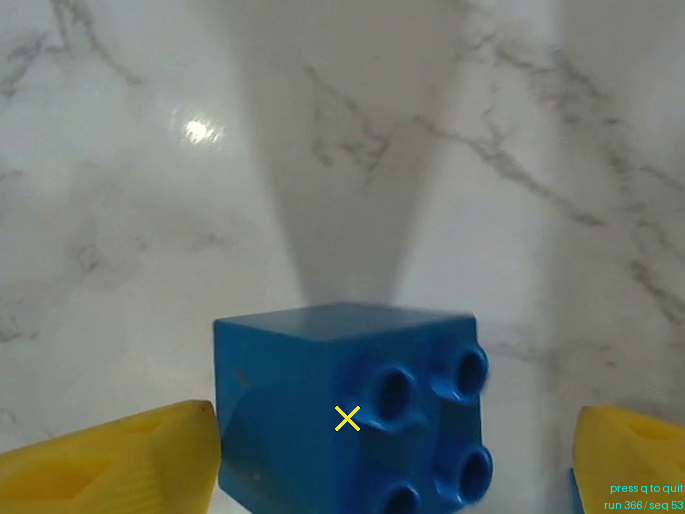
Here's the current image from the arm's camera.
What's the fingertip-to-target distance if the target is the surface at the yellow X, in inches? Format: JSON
{"result_in": 1.0}
